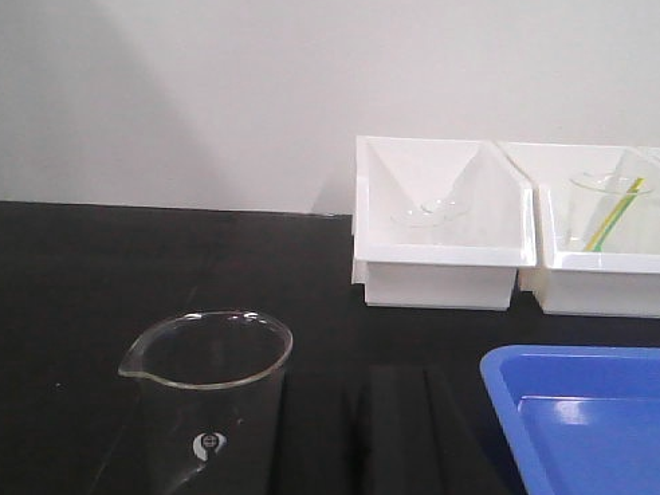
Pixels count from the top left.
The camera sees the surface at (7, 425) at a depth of 43.2 cm.
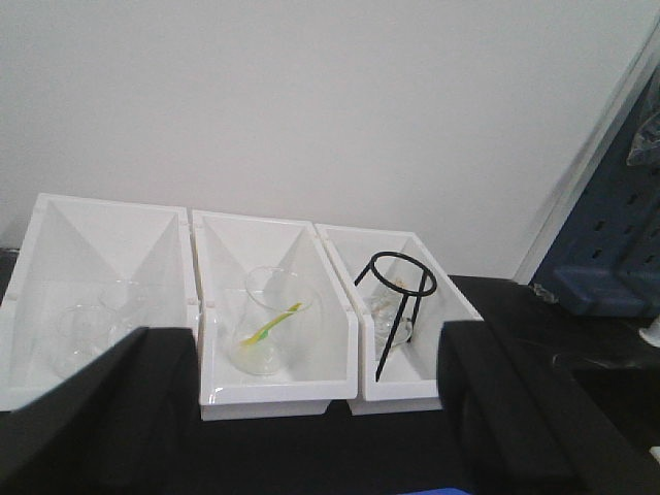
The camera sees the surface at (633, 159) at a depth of 72.7 cm.
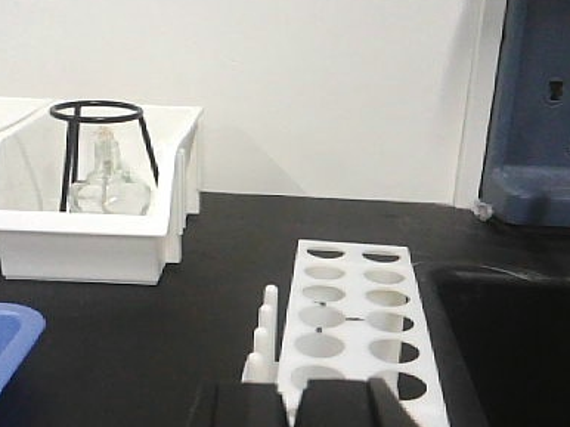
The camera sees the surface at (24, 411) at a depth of 43.9 cm.
